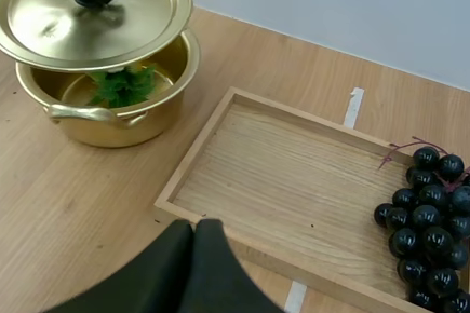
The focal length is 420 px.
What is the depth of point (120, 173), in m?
0.39
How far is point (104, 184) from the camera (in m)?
0.38
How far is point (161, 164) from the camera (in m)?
0.40
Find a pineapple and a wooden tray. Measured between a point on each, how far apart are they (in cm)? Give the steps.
Pineapple: pixel (124, 85), depth ≈ 38.6 cm
Wooden tray: pixel (263, 175), depth ≈ 39.1 cm
Difference across the image ≈ 15.2 cm
Depth difference = 39.1 - 38.6 = 0.5 cm
Straight-line distance = sqrt(difference across the image^2 + depth difference^2) = sqrt(15.2^2 + 0.5^2) = 15.2 cm
